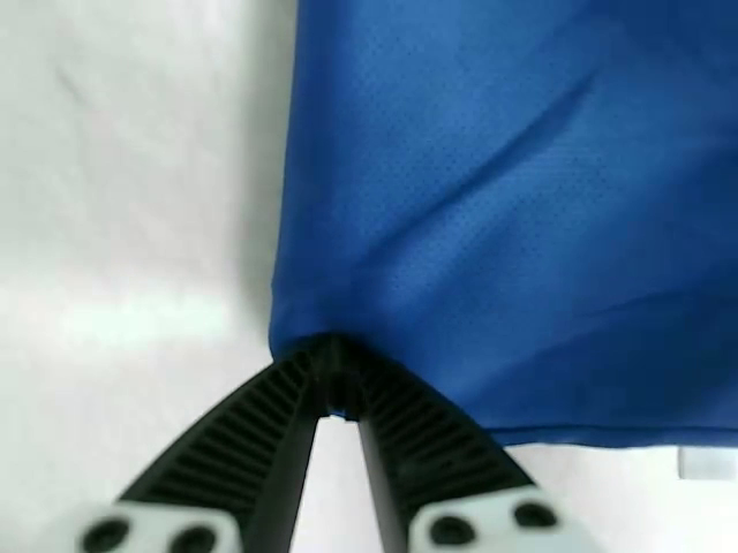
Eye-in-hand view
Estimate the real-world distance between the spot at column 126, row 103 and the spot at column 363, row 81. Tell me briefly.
Looks like 5.6 cm.
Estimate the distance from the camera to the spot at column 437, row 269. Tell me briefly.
Around 12.5 cm.
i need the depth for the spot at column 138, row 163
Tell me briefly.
Around 12.5 cm.
